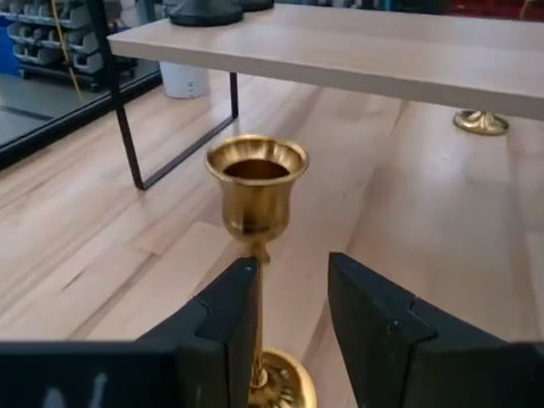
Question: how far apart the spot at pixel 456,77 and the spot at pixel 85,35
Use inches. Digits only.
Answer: 123.7

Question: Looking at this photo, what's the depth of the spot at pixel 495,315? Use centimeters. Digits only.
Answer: 26.0

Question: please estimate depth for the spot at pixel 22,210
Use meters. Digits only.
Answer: 0.351

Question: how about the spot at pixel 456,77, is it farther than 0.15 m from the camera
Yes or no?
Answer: yes

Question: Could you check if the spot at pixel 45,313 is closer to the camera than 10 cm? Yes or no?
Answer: no

